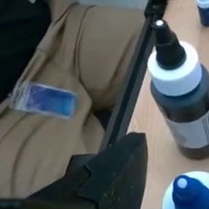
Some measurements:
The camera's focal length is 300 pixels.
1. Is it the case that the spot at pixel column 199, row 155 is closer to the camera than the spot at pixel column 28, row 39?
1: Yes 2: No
1
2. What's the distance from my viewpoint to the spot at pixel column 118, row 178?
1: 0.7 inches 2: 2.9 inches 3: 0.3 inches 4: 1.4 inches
2
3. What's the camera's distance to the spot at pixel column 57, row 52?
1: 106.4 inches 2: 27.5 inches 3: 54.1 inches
2
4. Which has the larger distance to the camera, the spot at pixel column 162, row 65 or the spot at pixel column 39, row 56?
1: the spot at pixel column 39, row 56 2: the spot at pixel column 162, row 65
1
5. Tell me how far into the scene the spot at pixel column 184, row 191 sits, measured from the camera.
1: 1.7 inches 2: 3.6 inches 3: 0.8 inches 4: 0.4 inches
2
